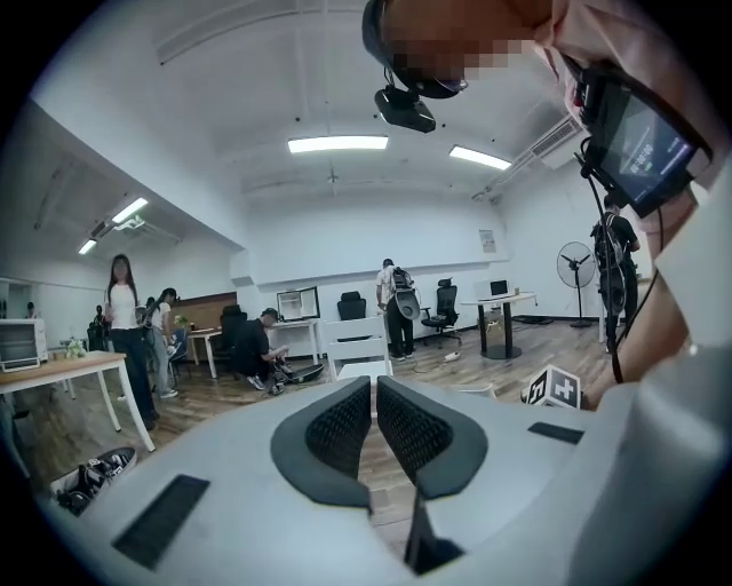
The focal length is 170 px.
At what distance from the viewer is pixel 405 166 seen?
2.697 meters

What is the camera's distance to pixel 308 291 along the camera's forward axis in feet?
8.125

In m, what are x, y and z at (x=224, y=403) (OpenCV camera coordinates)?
(-1.569, 1.194, 1.355)

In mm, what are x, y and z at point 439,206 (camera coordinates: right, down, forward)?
(1485, -1849, 3338)

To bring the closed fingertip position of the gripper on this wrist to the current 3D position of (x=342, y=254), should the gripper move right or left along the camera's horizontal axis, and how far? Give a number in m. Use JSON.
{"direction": "left", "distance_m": 0.498}

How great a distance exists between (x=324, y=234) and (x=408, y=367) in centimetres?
257.6

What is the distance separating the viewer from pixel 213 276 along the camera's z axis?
2687 millimetres

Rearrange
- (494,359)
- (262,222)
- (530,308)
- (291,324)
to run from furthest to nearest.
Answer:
1. (530,308)
2. (262,222)
3. (291,324)
4. (494,359)

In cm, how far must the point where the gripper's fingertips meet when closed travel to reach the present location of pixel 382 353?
91.1

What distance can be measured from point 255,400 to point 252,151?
3.178 metres

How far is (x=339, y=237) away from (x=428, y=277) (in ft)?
6.143

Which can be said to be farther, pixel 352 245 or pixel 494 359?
pixel 352 245

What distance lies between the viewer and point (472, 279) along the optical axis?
136.81 inches

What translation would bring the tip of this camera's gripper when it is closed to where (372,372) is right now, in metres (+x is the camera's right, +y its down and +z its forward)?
(0.007, 0.515, 1.064)

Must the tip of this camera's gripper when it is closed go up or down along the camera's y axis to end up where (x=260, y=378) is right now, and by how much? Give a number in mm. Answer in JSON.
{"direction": "down", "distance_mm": 1027}

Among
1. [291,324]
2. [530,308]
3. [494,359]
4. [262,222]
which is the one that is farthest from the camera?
[530,308]

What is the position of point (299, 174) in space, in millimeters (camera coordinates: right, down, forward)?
(-1230, -2055, 2541)

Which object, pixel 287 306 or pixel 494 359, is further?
pixel 287 306

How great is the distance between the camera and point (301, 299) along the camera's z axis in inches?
100.84

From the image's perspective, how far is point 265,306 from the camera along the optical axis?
286.0 centimetres

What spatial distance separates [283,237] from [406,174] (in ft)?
8.384

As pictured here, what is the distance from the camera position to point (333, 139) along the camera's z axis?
156.2 cm

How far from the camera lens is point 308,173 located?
256.6 cm

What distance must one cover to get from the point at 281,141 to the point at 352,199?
5.229ft

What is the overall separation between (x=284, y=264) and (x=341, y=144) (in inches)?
82.31

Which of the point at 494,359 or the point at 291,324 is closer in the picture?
the point at 494,359

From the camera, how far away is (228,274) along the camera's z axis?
275.0cm
